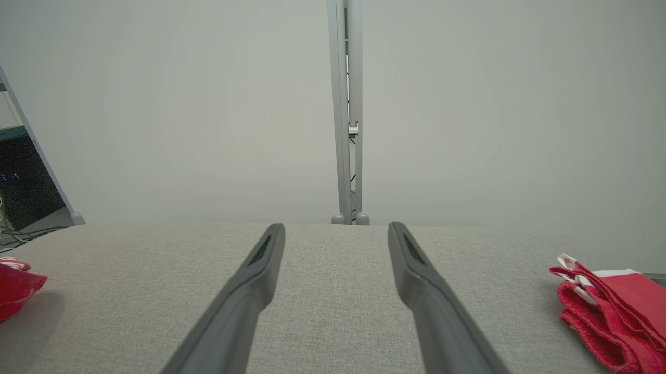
depth margin the point at (x=370, y=162) over the point at (x=320, y=282) - 15in.
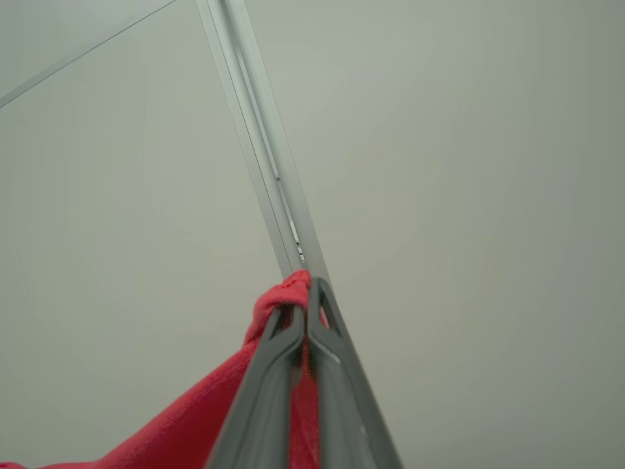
depth margin the point at (x=122, y=259) over the point at (x=603, y=416) - 7in.
